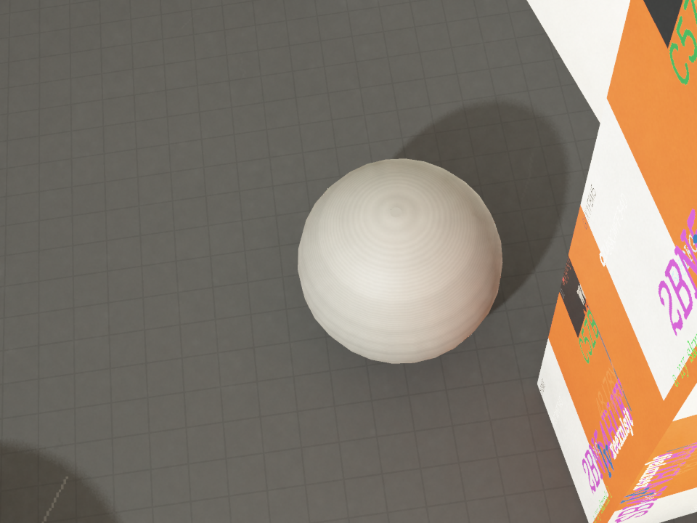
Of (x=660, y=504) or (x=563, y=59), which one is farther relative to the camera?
(x=563, y=59)

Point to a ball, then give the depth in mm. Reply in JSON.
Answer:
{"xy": [400, 261], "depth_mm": 272}

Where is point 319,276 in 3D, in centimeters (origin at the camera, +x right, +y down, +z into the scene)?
(-0.8, 0.4, 28.3)

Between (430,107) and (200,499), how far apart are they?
14.6 centimetres

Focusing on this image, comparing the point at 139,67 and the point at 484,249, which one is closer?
the point at 484,249

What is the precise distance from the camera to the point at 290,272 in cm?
33.3

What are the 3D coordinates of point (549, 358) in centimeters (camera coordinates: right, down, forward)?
(5.3, 2.6, 28.5)

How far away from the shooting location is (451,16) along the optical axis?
0.37 m

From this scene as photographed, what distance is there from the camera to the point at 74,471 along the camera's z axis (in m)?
0.31

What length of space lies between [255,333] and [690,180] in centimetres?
19.0

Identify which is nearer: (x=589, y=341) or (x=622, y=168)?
(x=622, y=168)

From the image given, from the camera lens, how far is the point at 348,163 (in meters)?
0.35

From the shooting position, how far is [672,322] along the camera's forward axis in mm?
180

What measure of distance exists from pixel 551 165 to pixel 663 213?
0.17m

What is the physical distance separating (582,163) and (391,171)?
85 millimetres

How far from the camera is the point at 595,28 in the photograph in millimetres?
324

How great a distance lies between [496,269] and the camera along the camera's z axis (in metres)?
0.29

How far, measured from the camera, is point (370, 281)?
274 mm
